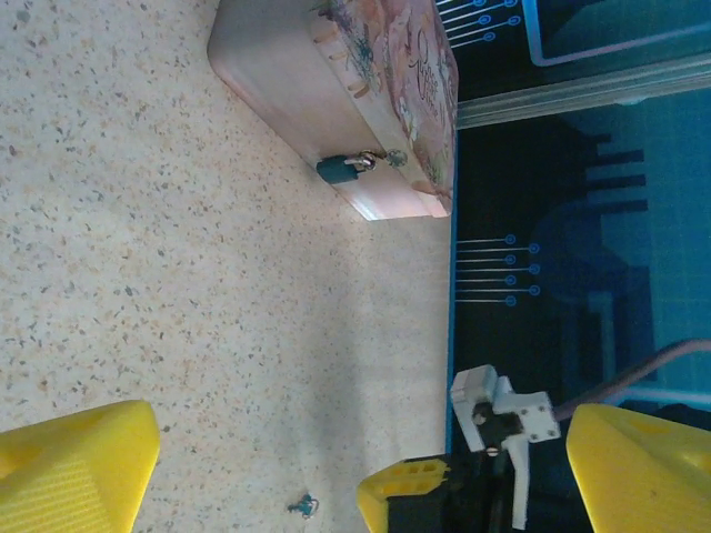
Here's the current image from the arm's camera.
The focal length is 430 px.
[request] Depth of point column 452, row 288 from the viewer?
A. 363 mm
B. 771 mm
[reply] B.
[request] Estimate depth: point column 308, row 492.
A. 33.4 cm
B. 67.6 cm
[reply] A.
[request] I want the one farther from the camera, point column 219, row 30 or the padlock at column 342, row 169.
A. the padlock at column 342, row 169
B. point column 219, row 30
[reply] A.
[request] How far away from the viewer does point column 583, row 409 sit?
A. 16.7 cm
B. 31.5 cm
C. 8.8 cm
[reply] C.
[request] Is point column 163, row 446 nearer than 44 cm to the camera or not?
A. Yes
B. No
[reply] A.
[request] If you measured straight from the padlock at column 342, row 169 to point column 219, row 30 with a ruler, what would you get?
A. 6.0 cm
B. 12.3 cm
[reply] B.
